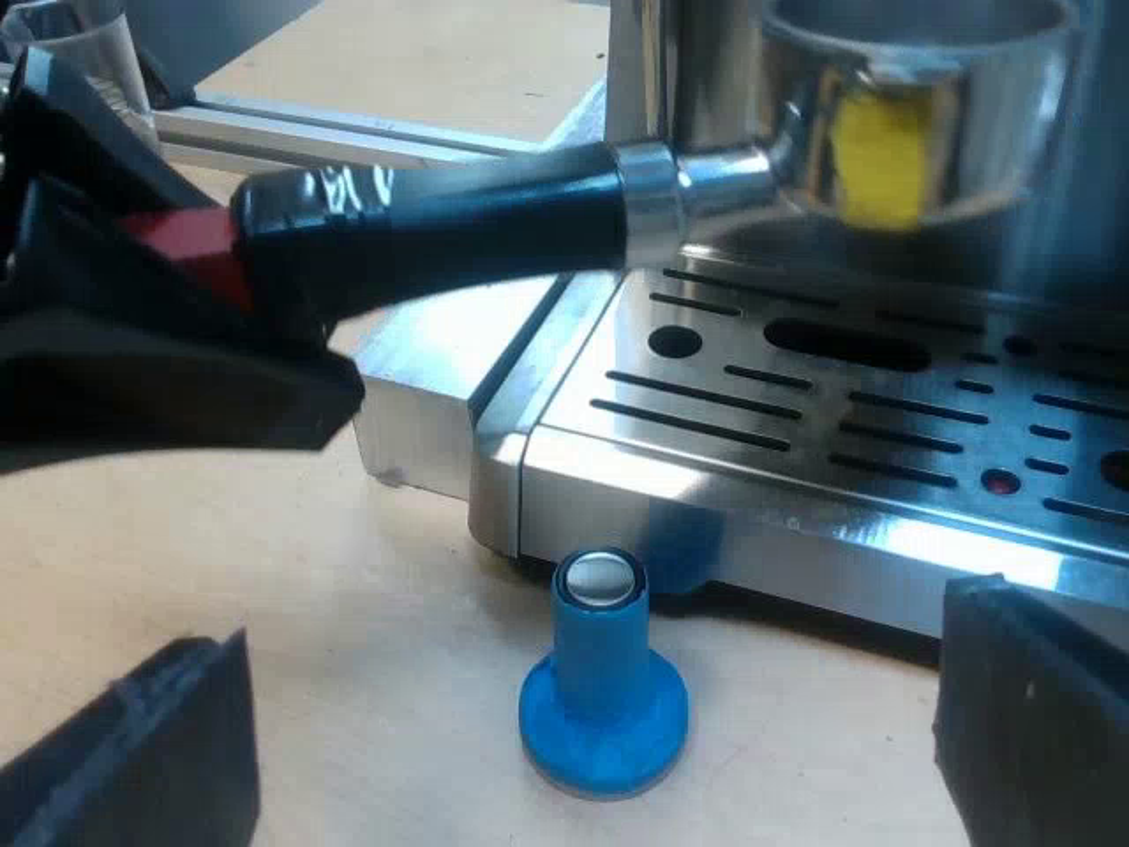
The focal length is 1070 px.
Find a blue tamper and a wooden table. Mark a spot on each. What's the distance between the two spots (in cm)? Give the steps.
Blue tamper: at (604, 680), depth ≈ 29.2 cm
Wooden table: at (353, 583), depth ≈ 37.4 cm
Difference across the image ≈ 8.6 cm
Depth difference = 37.4 - 29.2 = 8.2 cm
Total distance = sqrt(difference across the image^2 + depth difference^2) = sqrt(8.6^2 + 8.2^2) = 11.9 cm
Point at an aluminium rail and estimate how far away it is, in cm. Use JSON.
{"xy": [353, 126], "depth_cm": 57.4}
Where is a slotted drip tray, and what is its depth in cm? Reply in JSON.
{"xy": [849, 408], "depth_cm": 34.6}
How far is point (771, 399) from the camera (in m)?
0.351
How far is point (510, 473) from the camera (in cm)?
34.3
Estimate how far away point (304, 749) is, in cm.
32.7
